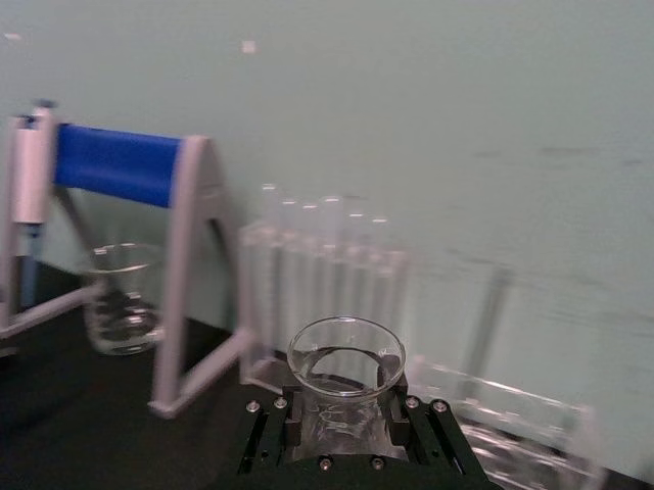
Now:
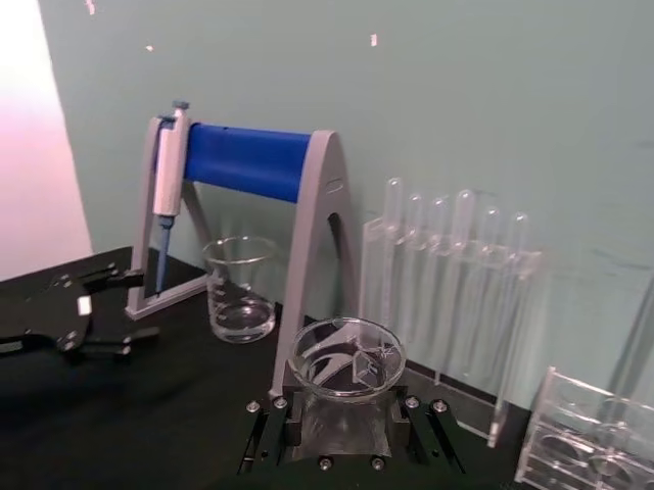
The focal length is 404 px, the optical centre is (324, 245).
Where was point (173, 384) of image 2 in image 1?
[41, 406]
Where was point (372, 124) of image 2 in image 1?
[252, 130]
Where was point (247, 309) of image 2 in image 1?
[133, 319]
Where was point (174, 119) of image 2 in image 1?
[36, 119]
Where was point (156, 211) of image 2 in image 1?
[20, 219]
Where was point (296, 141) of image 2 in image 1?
[170, 146]
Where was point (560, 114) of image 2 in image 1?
[413, 128]
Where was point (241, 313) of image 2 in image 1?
[126, 324]
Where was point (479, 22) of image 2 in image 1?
[343, 40]
